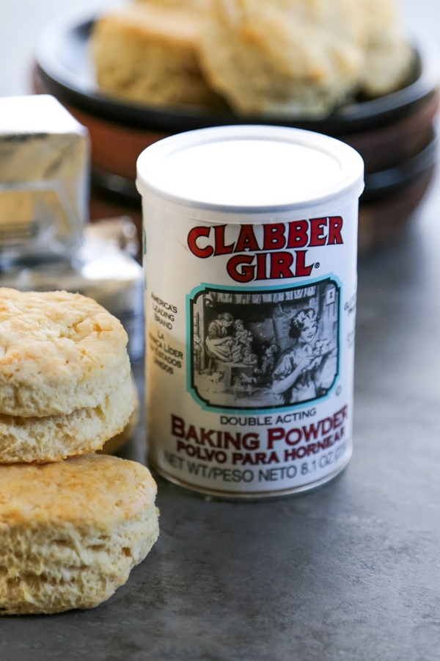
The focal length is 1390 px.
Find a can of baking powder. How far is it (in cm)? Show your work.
Pixel: (248, 308)
Opposite edges: (248, 496), (251, 125)
Size in pixels = √((251 − 248)² + (496 − 125)²) = 371 px
True size ≈ 11.1 cm
Distance from the camera = focal length × true size ÷ size in pixels = 1390 × 11.1 ÷ 371 = 41.6 cm
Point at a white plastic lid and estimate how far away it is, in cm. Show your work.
Pixel: (251, 170)
Opposite edges: (138, 167), (363, 170)
Size in pixels = √((363 − 138)² + (170 − 167)²) = 225 px
True size ≈ 6.8 cm
Distance from the camera = focal length × true size ÷ size in pixels = 1390 × 6.8 ÷ 225 = 42.0 cm
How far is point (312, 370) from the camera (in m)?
0.42
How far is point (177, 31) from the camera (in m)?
0.55
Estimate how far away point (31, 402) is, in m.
0.38
